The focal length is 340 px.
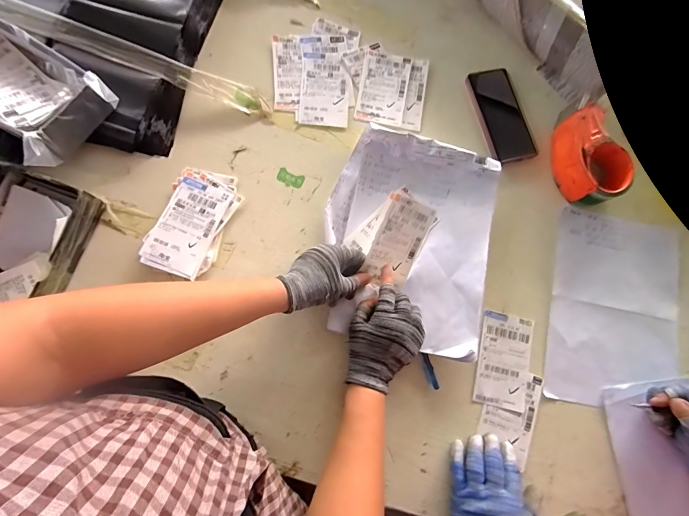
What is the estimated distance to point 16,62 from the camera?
0.442 meters

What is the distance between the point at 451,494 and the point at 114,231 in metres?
0.570

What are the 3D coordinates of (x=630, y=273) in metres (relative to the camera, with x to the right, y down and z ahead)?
(0.431, 0.023, 0.512)

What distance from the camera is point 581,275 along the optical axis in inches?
19.98

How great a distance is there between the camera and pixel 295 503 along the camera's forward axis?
16.06 inches

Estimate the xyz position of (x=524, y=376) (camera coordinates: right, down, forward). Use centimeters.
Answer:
(25.4, 16.7, 47.8)

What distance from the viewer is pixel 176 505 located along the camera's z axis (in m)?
0.212

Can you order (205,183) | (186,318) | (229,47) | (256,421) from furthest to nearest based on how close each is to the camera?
(229,47)
(205,183)
(256,421)
(186,318)

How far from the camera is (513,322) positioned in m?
0.495

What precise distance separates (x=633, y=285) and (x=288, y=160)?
1.810ft

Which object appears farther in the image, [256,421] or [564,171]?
[564,171]

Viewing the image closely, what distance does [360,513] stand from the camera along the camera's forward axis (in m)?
0.324

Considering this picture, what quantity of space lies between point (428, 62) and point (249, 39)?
11.55 inches

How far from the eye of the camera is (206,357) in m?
0.451

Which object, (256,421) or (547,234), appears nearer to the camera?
(256,421)

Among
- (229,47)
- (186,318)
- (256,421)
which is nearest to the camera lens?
(186,318)

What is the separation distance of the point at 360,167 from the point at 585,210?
35.3cm

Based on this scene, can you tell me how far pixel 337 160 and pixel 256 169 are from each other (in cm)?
12.2

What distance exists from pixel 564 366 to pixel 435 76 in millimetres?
485

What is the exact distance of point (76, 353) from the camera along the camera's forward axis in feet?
0.875

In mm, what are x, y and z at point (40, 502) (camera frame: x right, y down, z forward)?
(-154, 124, 171)

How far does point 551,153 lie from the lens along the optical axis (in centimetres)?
53.0
